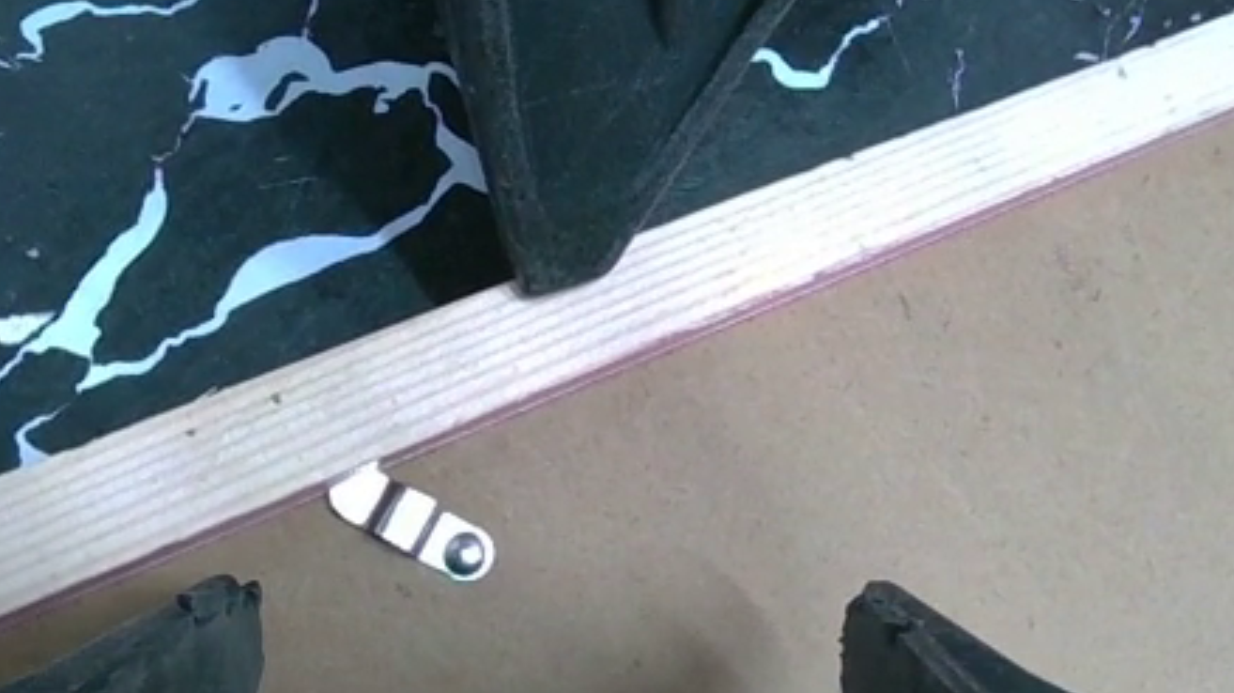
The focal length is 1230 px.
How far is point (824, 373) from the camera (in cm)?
18.2
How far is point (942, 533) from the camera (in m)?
0.182
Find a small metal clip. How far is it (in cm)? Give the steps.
Position in the image: (376, 505)
Edge pixels: (341, 482), (491, 565)
Size in pixels = sqrt((491 - 341)^2 + (565 - 482)^2) = 171 px
True size ≈ 2.2 cm
Depth = focal length * true size / size in pixels = 1230 * 2.2 / 171 = 15.8 cm
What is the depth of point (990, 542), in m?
0.184
